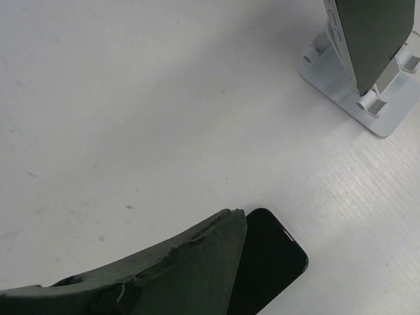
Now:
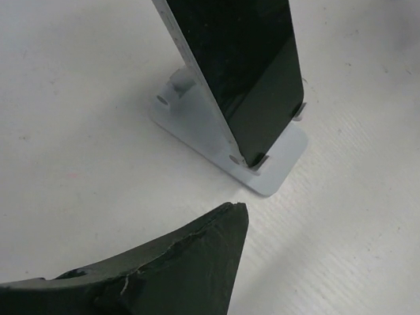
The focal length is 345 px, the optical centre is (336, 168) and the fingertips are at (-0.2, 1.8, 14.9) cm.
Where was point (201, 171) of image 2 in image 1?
[332, 116]
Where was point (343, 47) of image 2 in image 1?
out of view
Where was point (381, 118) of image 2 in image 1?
out of view
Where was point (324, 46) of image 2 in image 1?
out of view
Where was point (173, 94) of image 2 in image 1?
[315, 54]
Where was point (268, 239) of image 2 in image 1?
[383, 172]
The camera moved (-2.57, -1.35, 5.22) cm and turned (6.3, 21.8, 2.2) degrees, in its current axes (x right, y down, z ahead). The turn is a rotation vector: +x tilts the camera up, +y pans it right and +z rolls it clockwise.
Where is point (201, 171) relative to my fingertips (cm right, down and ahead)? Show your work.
Same point in image 1: (332, 116)
Lens distortion: small
Corrected for the turn = (332, 116) rotated by (-6.3, -21.8, -2.2) degrees = (193, 155)
Shift in y = 155 - 171 = -16 px
Pixels from centre = 155 - 168 = -13 px
Depth = (focal length * move down - pixels from centre * move ahead) / shift = (345 * (-1.35) - (-13) * 5.22) / (-16) = (-465.75 - (-67.86)) / (-16) = -397.89 / (-16) = 24.9 cm
Right of the camera = (x - centre x) * depth / focal length = (201 - 336) * 24.9 / 345 = -9.7 cm
Down from the camera = (y - centre y) * depth / focal length = (171 - 168) * 24.9 / 345 = 0.2 cm
From the fingertips = (right, down, depth) - fingertips = (-9.7, 0.2, 24.9) - (-0.2, 1.8, 14.9) = (-9.5, -1.6, 10.0) cm
Is that point where the fingertips would close? no
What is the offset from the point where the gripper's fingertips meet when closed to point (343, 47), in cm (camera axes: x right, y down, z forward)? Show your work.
Same point in image 1: out of view, so can't triangulate
Depth by eye: about 33.1 cm
Right of the camera = (x - centre x) * depth / focal length = (343 - 336) * 33.1 / 345 = 0.7 cm
Down from the camera = (y - centre y) * depth / focal length = (47 - 168) * 33.1 / 345 = -11.6 cm
From the fingertips = (right, down, depth) - fingertips = (0.7, -11.6, 33.1) - (-0.2, 1.8, 14.9) = (0.9, -13.4, 18.2) cm
Is that point where the fingertips would close? no
